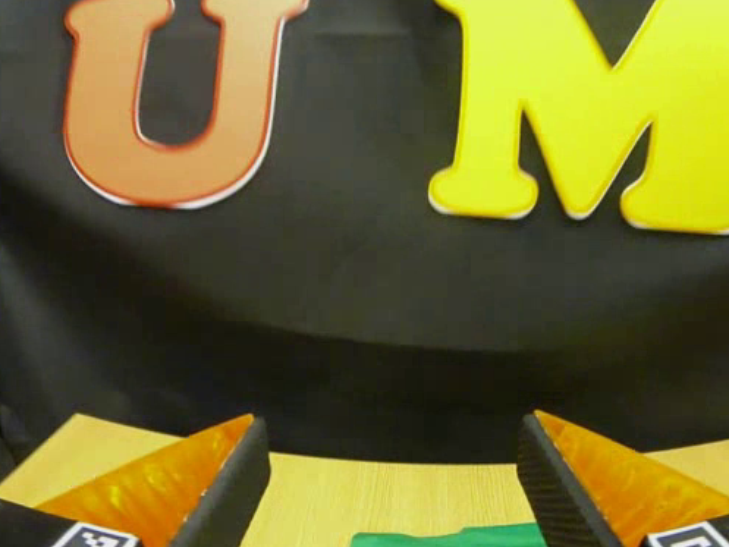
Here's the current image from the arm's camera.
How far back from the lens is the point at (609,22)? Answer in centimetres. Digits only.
32.2

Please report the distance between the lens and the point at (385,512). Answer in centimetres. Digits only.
43.0

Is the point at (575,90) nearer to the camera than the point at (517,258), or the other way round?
point at (575,90)

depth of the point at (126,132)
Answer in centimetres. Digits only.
40.1

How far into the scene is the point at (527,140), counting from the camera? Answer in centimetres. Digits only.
37.3

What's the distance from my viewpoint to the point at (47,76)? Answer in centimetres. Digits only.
38.7

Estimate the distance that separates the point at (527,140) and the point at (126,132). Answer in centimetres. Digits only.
37.8

